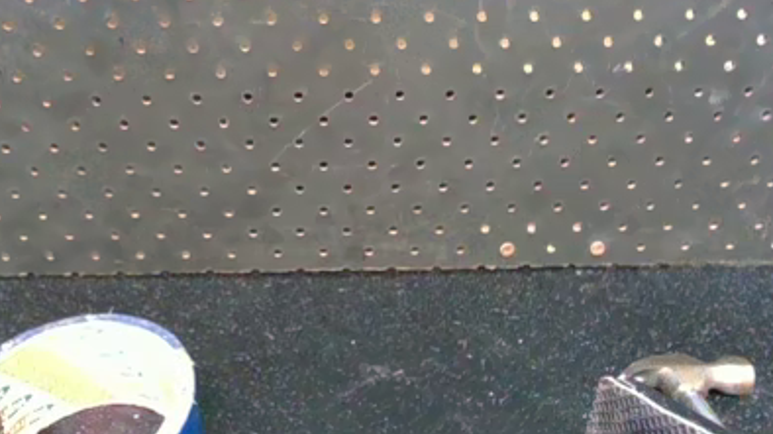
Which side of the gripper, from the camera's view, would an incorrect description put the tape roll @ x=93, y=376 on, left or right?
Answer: Right
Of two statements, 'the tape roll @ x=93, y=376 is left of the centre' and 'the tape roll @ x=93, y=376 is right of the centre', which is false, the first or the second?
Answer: The second
